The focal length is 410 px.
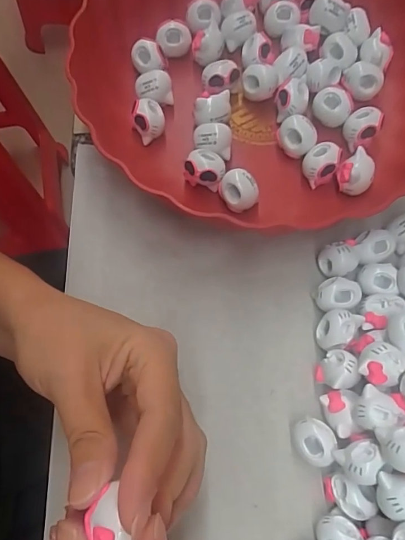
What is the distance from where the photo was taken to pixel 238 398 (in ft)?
0.754

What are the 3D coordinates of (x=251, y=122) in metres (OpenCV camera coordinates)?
(0.033, -0.101, 0.305)

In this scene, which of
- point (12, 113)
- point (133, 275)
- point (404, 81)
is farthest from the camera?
point (12, 113)

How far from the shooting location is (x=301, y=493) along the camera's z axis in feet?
0.686

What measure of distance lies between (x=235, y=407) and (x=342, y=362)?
0.064 metres

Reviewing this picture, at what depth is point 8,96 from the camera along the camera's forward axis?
3.326 feet

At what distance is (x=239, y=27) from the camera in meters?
0.315

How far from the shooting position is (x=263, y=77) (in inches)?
11.70

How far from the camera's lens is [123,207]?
0.281 meters

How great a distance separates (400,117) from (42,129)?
3.267ft

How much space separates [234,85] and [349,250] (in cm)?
14.6

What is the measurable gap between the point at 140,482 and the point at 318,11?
32.0 centimetres

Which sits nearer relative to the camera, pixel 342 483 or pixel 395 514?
pixel 395 514

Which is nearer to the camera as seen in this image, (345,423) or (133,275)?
(345,423)

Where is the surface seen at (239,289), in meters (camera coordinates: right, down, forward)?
(0.023, 0.015, 0.261)

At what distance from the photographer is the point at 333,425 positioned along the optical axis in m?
0.211

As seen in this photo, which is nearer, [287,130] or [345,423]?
[345,423]

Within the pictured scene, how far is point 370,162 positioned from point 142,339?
0.624 feet

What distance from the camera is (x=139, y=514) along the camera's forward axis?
0.116 m

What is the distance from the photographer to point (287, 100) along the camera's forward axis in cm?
29.0

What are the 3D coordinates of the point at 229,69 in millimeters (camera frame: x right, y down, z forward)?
(17, -131, 295)

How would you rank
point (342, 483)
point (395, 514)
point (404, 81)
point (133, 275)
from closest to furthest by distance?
point (395, 514)
point (342, 483)
point (133, 275)
point (404, 81)

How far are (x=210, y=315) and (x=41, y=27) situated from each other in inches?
54.67
